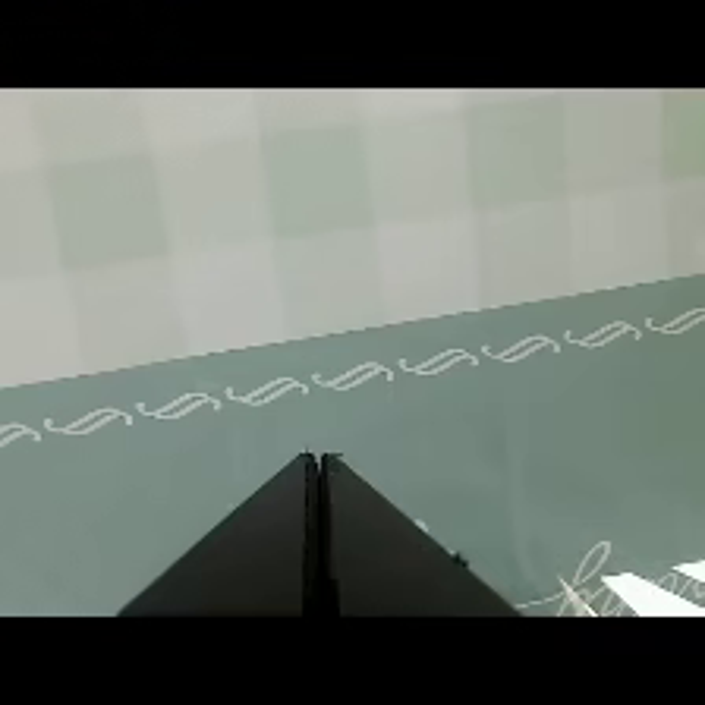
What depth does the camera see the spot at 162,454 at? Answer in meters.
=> The camera depth at the spot at 162,454 is 0.305 meters.
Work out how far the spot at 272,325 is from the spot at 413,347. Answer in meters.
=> The distance from the spot at 272,325 to the spot at 413,347 is 0.059 meters.
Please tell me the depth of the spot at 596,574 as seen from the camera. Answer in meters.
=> Looking through the camera, the spot at 596,574 is about 0.337 meters away.
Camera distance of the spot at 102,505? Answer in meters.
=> The spot at 102,505 appears at a camera distance of 0.306 meters.
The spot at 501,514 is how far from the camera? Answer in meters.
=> The camera sees the spot at 501,514 at a depth of 0.328 meters.
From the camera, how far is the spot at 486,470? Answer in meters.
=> In this image, the depth of the spot at 486,470 is roughly 0.324 meters.
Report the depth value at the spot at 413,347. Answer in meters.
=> From where the picture was taken, the spot at 413,347 is about 0.310 meters away.
